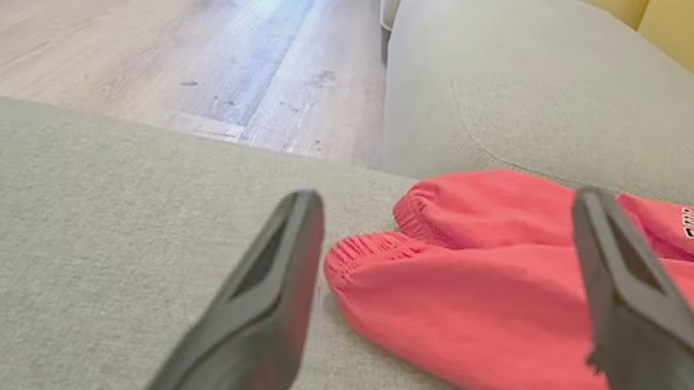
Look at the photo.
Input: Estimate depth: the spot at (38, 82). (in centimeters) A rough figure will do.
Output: Roughly 125 cm from the viewpoint.
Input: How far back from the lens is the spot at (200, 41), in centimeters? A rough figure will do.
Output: That's 164 cm.
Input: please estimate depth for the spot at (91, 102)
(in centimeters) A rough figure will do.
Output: Depth: 123 cm.
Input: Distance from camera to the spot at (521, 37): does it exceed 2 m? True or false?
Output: false
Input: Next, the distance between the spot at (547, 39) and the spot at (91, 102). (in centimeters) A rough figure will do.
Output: Looks like 82 cm.
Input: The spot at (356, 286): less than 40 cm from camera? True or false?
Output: true
